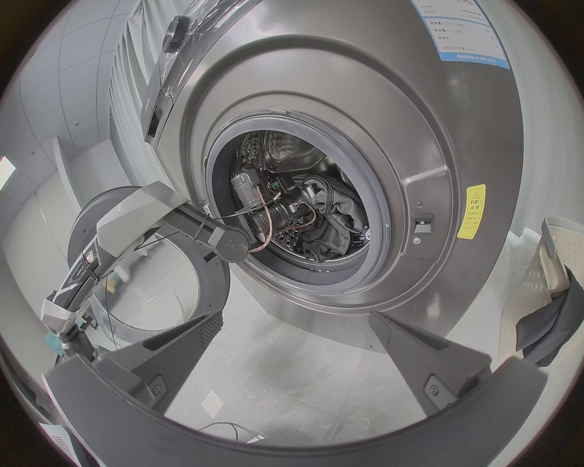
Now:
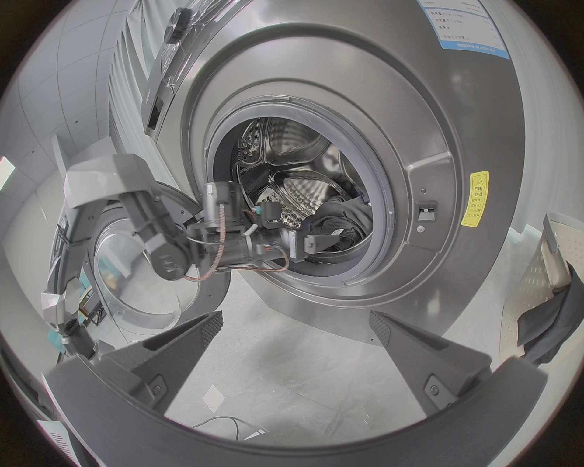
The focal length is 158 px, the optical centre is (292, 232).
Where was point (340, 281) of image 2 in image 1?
[339, 290]
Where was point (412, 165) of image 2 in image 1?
[409, 179]
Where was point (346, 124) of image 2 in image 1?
[343, 138]
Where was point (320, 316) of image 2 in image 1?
[319, 323]
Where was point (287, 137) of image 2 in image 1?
[286, 146]
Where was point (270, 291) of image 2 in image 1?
[269, 298]
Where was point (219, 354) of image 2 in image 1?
[218, 361]
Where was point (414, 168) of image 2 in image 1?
[410, 182]
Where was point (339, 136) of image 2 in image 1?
[336, 150]
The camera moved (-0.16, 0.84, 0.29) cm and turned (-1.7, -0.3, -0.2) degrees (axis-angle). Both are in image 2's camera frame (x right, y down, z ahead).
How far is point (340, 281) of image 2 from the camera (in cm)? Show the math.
Match in image 1: (339, 290)
Lens distortion: small
With the camera's turn undone = (339, 290) rotated by (1.7, 0.3, 0.2) degrees = (339, 285)
Parallax in y = 285 − 281 = 4 px, too small to triangulate
Estimated depth ≈ 26.5 cm
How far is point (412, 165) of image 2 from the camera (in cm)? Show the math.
Match in image 1: (409, 179)
Lens distortion: too large to triangulate
Estimated depth ≈ 11.1 cm
